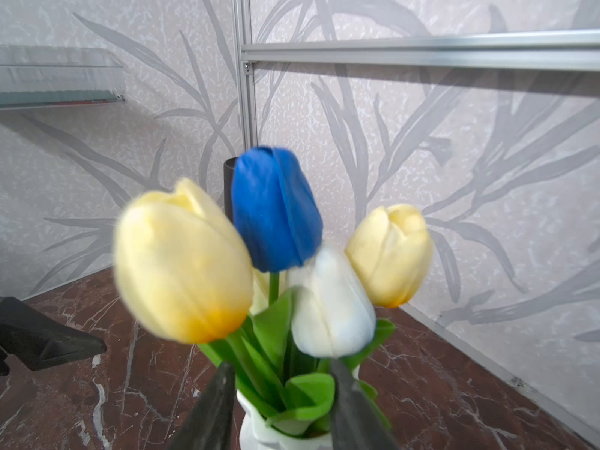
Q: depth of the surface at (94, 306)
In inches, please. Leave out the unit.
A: 18.1
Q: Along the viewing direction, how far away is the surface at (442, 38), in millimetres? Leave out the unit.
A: 326
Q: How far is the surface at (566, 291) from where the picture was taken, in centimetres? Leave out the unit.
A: 35.1
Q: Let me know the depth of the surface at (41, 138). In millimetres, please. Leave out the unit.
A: 453
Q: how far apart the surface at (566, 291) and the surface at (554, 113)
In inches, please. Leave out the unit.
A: 8.2
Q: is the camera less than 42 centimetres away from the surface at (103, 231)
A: No
